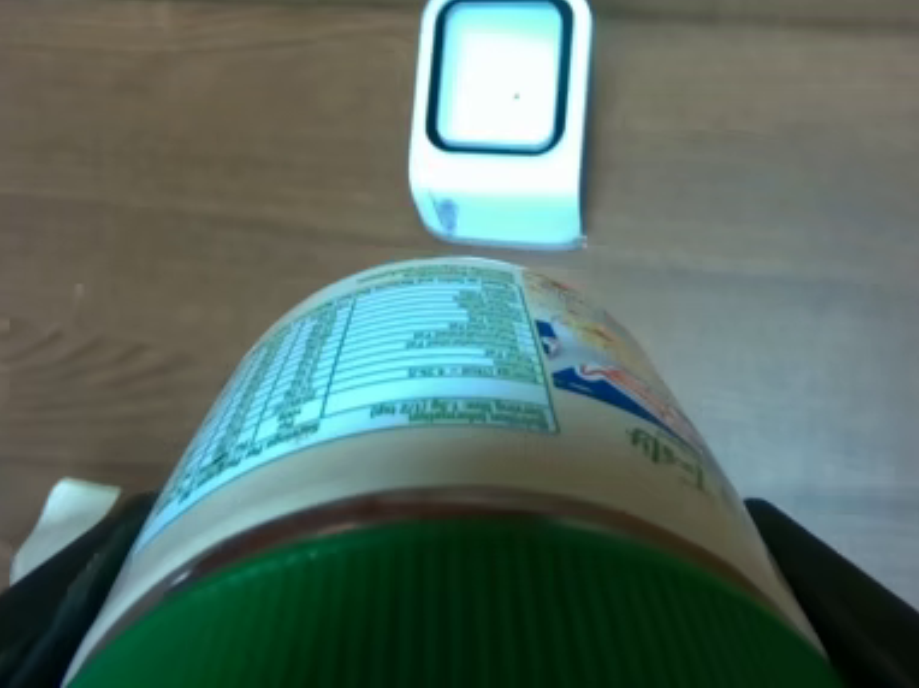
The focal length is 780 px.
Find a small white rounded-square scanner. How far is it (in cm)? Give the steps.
Location: (501, 97)
Edges: (414, 107), (584, 113)
Size in pixels = √((584 - 414)² + (113 - 107)²) = 170 px
Real size ≈ 8.6 cm
Distance from the camera = focal length · real size / size in pixels = 780 · 8.6 / 170 = 39.5 cm
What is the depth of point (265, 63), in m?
0.53
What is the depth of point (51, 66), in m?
0.58
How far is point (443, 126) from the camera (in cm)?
39.4
